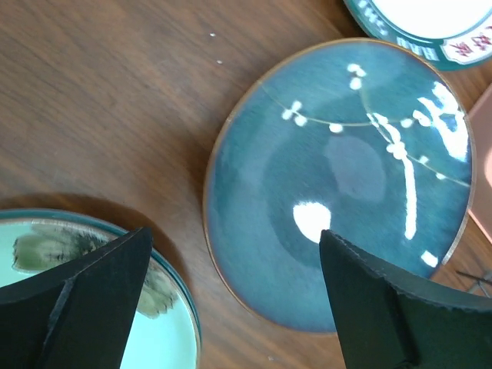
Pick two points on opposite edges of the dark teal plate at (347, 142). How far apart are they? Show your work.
Real size ≈ 21.1 cm
Edges: (211, 252), (461, 109)
Size in pixels = √((461 - 211)² + (252 - 109)²) = 288 px
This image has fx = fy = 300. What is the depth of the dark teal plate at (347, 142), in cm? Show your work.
Depth = focal length × real size / size in pixels = 300 × 21.1 / 288 = 22.0 cm
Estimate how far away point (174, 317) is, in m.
0.203
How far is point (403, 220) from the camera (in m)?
0.245
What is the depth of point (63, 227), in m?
0.175
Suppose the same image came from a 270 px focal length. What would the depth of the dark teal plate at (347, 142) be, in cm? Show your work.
Depth = focal length × real size / size in pixels = 270 × 21.1 / 288 = 19.8 cm
